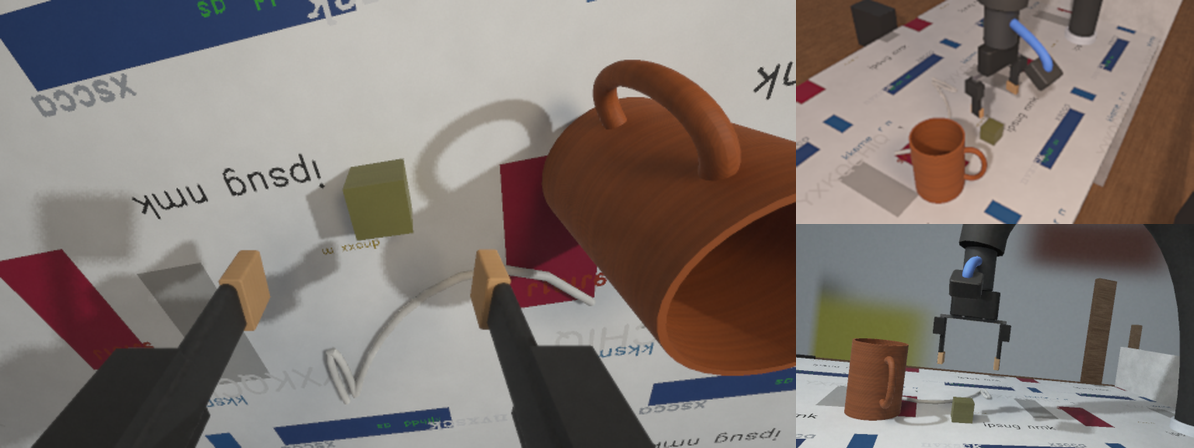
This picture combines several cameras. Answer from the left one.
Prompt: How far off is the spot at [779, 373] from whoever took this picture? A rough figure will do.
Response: ~31 cm.

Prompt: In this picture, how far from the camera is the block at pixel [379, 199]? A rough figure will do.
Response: ~19 cm.

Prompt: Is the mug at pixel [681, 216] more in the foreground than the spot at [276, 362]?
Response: Yes.

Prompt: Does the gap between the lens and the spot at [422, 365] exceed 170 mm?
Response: Yes.

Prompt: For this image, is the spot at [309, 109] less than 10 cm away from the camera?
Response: No.

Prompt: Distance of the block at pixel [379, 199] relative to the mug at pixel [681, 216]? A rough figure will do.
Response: ~13 cm.

